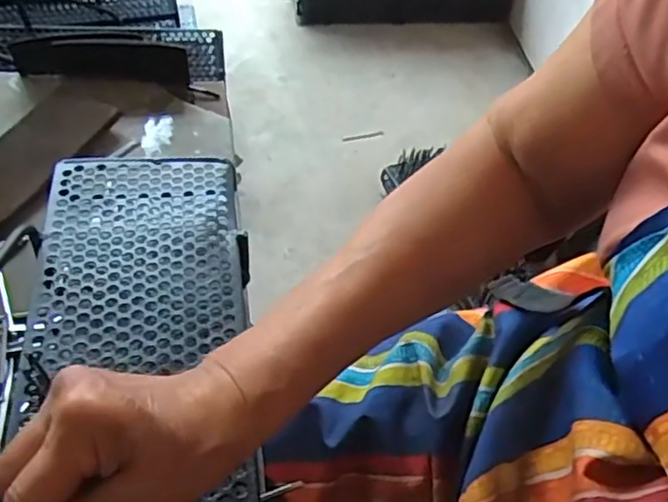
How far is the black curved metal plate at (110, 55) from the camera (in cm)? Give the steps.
Endpoints: (8, 47), (188, 61)
True size ~ 20.2 cm
Apparent size = sqrt((188 - 8)**2 + (61 - 47)**2) = 181 px
Focal length ~ 630 px
Depth = focal length * true size / apparent size = 630 * 20.2 / 181 = 70.3 cm
